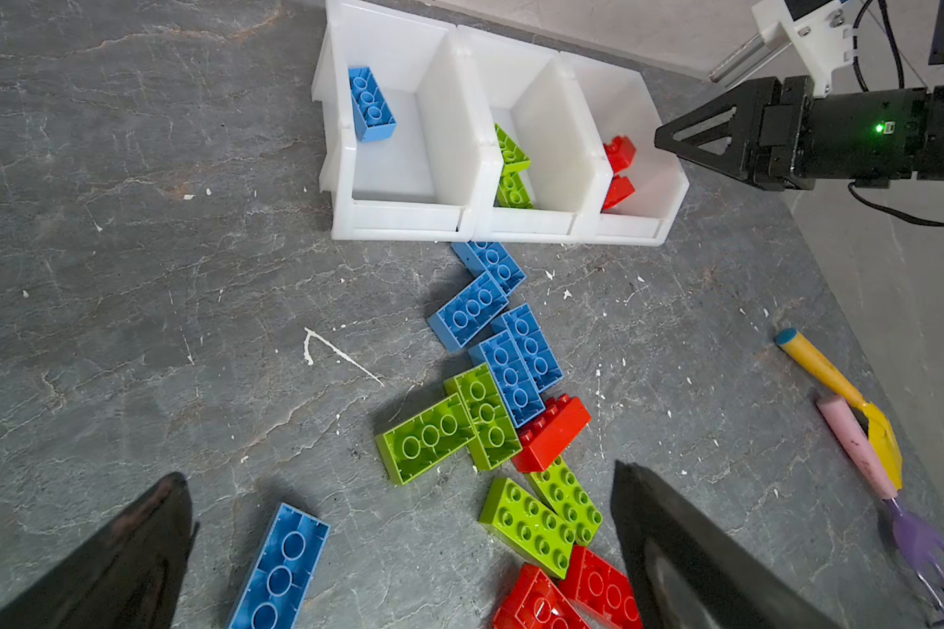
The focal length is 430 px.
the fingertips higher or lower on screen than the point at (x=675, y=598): higher
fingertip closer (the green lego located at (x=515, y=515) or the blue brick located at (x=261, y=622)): the blue brick
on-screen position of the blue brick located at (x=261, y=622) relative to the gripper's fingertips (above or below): below
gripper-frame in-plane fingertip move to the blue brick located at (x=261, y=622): left by 7.6 centimetres / down by 17.7 centimetres
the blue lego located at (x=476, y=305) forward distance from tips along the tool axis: 23.6 centimetres
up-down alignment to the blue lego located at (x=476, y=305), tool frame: down by 10.7 centimetres
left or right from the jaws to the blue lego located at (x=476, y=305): right
